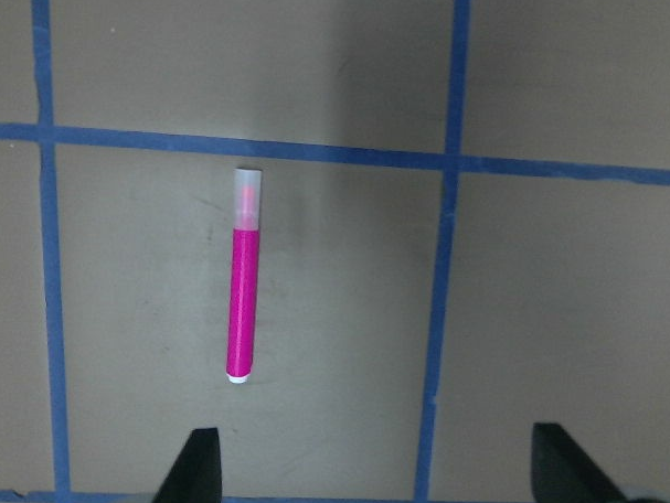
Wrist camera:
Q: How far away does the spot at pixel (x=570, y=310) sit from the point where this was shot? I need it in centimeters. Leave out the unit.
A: 34.4
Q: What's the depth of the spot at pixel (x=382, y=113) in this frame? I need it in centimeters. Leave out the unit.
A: 30.9
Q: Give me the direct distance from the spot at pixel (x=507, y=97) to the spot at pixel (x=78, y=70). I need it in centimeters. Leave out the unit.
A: 25.3
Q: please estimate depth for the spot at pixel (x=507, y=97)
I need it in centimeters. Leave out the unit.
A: 31.3
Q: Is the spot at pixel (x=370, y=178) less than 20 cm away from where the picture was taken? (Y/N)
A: N.
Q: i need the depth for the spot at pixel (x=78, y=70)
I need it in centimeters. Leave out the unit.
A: 29.3
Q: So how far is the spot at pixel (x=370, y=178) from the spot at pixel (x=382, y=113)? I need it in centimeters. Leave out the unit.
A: 3.9
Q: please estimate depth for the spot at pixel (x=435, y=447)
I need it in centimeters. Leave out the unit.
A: 35.6
